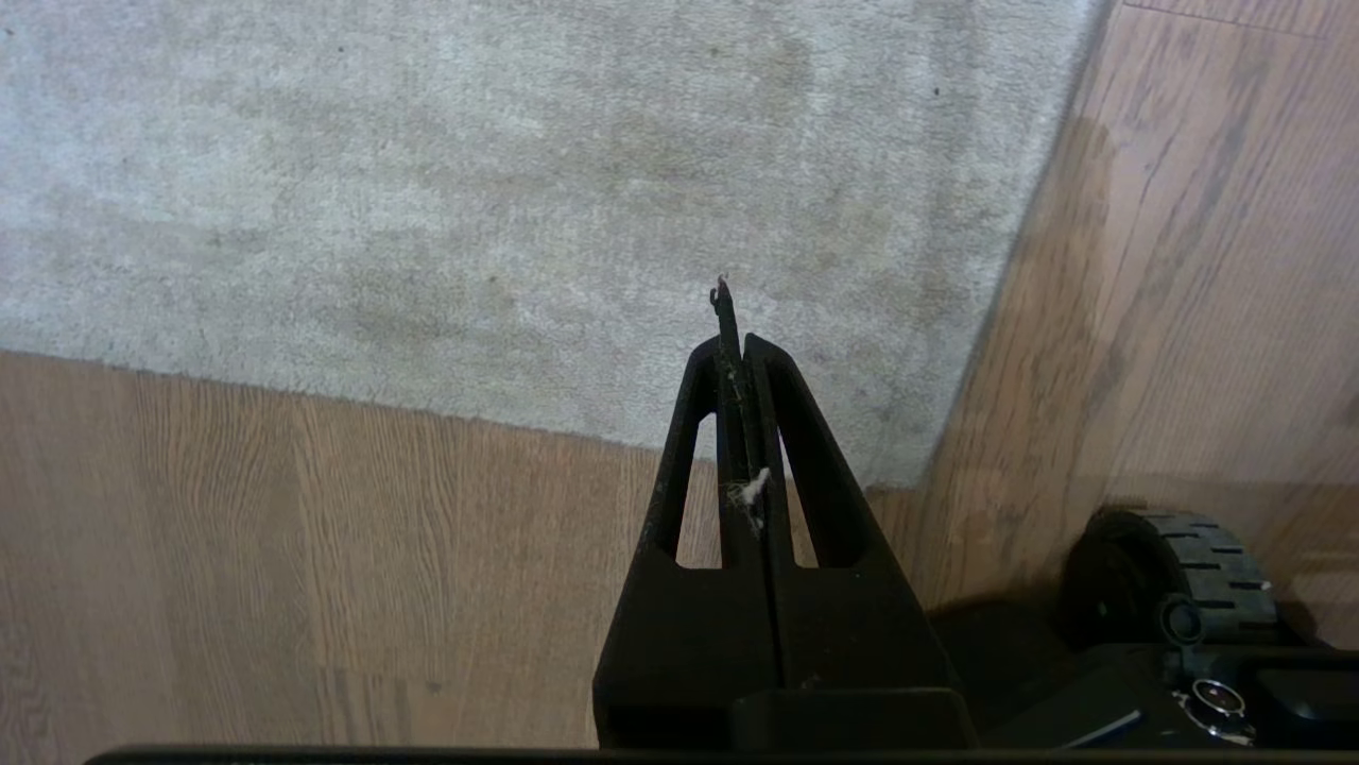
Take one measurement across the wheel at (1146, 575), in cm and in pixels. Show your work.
True size ≈ 14.1 cm
Edge pixels: (1062, 576), (1262, 574)
Size in the image = √((1262 − 1062)² + (576 − 574)²) = 200 px
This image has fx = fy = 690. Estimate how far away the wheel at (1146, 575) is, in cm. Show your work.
Distance from the camera = focal length × true size ÷ size in the image = 690 × 14.1 ÷ 200 = 48.6 cm
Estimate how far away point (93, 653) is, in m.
0.674
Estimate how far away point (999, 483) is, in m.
0.537
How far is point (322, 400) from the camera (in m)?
0.523
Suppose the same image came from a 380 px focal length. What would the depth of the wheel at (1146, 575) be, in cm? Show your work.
Distance from the camera = focal length × true size ÷ size in the image = 380 × 14.1 ÷ 200 = 26.8 cm
